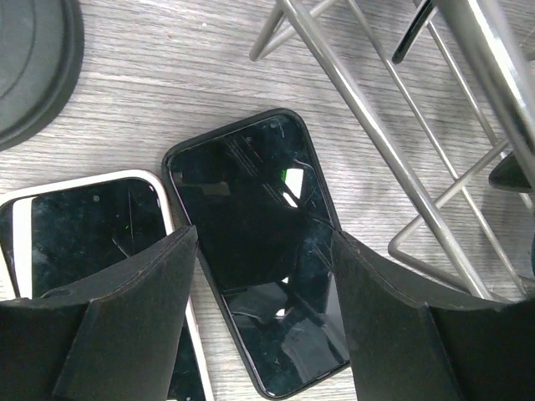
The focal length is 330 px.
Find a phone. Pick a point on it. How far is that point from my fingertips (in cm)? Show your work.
Where the fingertips would meet: pixel (262, 239), depth ~ 14.9 cm
Phone: pixel (246, 181), depth ~ 16.2 cm
Forward = object depth - fingertip depth = 16.2 - 14.9 = 1.3 cm
Right of the fingertips ~ -0.8 cm
Down from the fingertips ~ -2.7 cm
Total distance = sqrt(forward**2 + right**2 + down**2) = sqrt(1.3**2 + (-0.8)**2 + (-2.7)**2) = 3.1 cm
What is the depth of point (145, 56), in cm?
15.5
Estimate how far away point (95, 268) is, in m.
0.150
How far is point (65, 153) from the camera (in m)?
0.152
